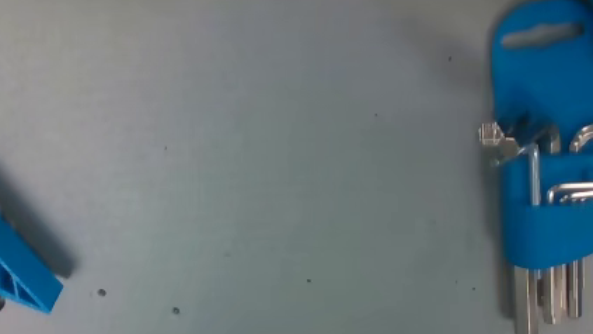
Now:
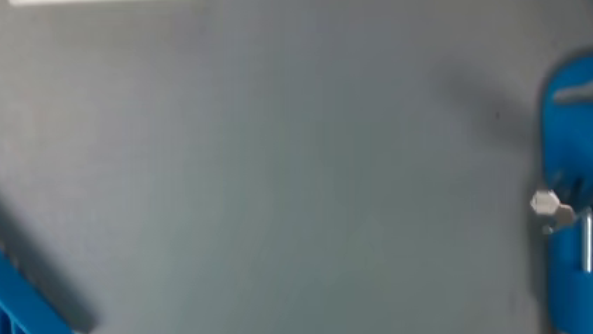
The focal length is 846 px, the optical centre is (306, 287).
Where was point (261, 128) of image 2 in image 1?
[228, 73]
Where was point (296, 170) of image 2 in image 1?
[262, 114]
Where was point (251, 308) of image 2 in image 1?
[223, 249]
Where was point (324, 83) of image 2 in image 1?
[286, 29]
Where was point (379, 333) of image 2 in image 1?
[345, 272]
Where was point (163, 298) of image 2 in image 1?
[139, 240]
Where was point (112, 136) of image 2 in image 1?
[87, 83]
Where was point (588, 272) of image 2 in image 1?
[536, 206]
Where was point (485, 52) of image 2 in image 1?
out of view
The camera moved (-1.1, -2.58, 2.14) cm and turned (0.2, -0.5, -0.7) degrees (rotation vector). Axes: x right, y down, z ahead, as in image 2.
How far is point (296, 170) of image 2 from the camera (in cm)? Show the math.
Same point in image 1: (262, 114)
Lens distortion: small
Corrected for the turn = (262, 114) rotated by (-0.2, 0.5, 0.7) degrees = (272, 117)
Parallax in y = 117 - 170 = -53 px
Pixels from centre = 117 - 287 = -170 px
Depth = (focal length × move down - pixels from centre × move ahead) / parallax = (846 × (-2.58) - (-170) × 2.14) / (-53) = (-2182.68 - (-363.8)) / (-53) = -1818.88 / (-53) = 34.3 cm
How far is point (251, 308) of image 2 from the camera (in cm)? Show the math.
Same point in image 1: (223, 249)
Lens distortion: small
Corrected for the turn = (223, 249) rotated by (-0.2, 0.5, 0.7) degrees = (231, 251)
Parallax in y = 251 - 308 = -57 px
Pixels from centre = 251 - 287 = -36 px
Depth = (focal length × move down - pixels from centre × move ahead) / parallax = (846 × (-2.58) - (-36) × 2.14) / (-57) = (-2182.68 - (-77.04)) / (-57) = -2105.64 / (-57) = 36.9 cm
